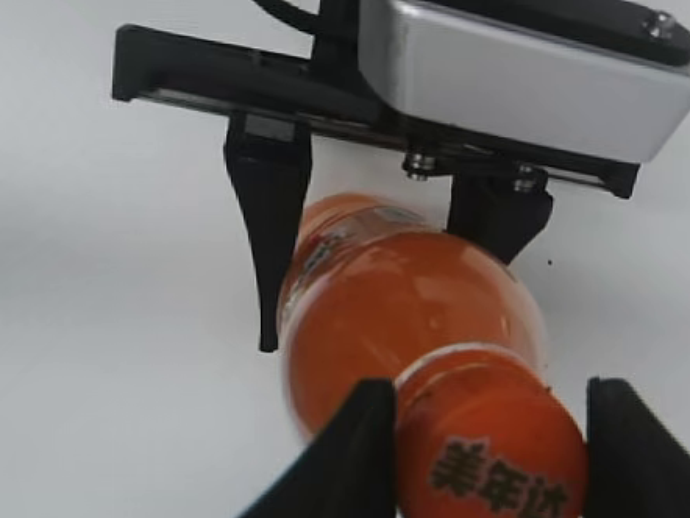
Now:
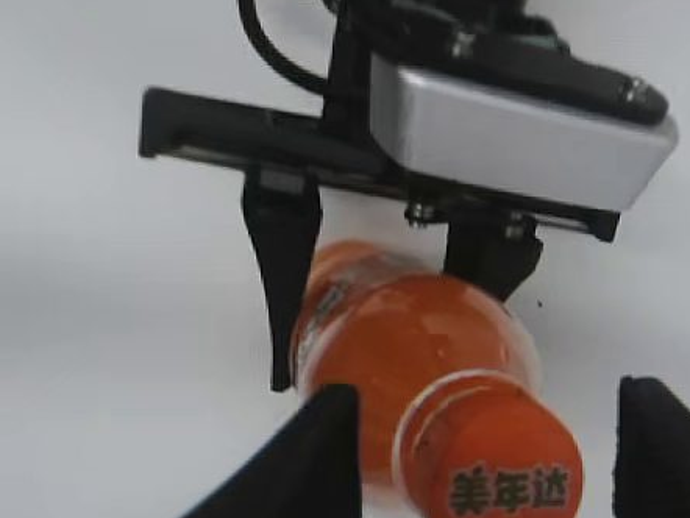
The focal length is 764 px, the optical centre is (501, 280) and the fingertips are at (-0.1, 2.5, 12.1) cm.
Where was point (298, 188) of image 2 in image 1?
[287, 135]
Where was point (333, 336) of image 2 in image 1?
[315, 297]
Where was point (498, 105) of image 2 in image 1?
[503, 39]
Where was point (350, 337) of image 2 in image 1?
[335, 299]
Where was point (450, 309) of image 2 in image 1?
[447, 272]
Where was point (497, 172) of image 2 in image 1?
[502, 117]
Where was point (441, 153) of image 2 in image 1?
[438, 94]
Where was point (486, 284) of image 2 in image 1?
[489, 244]
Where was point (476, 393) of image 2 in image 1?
[471, 371]
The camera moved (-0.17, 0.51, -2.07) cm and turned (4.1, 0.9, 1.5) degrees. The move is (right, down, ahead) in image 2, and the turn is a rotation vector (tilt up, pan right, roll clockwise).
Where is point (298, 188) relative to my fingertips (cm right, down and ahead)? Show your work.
Same point in image 1: (287, 135)
Lens distortion: small
Corrected for the turn = (287, 135) rotated by (-4.1, -0.9, -1.5) degrees = (273, 196)
Shift in x = 273 - 298 = -25 px
Pixels from centre = 273 - 501 = -228 px
Depth = (focal length · move right - pixels from centre · move ahead) / shift = (764 · (-0.17) - (-228) · (-2.07)) / (-25) = (-129.88 - 471.96) / (-25) = -601.84 / (-25) = 24.1 cm
Right of the camera = (x - centre x) · depth / focal length = (298 - 501) · 24.1 / 764 = -6.4 cm
Down from the camera = (y - centre y) · depth / focal length = (188 - 280) · 24.1 / 764 = -2.9 cm
From the fingertips = (right, down, depth) - fingertips = (-6.4, -2.9, 24.1) - (-0.1, 2.5, 12.1) = (-6.3, -5.4, 12.0) cm
Would closing now pinch that exact spot? no
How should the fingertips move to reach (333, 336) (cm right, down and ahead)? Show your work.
Same point in image 1: (315, 297)
Lens distortion: small
Corrected for the turn = (315, 297) rotated by (-4.1, -0.9, -1.5) degrees = (303, 357)
Shift in x = 303 - 333 = -30 px
Pixels from centre = 303 - 501 = -198 px
Depth = (focal length · move right - pixels from centre · move ahead) / shift = (764 · (-0.17) - (-198) · (-2.07)) / (-30) = (-129.88 - 409.86) / (-30) = -539.74 / (-30) = 18.0 cm
Right of the camera = (x - centre x) · depth / focal length = (333 - 501) · 18.0 / 764 = -4.0 cm
Down from the camera = (y - centre y) · depth / focal length = (336 - 280) · 18.0 / 764 = 1.3 cm
From the fingertips = (right, down, depth) - fingertips = (-4.0, 1.3, 18.0) - (-0.1, 2.5, 12.1) = (-3.9, -1.2, 5.9) cm
Would closing now pinch that exact spot? no
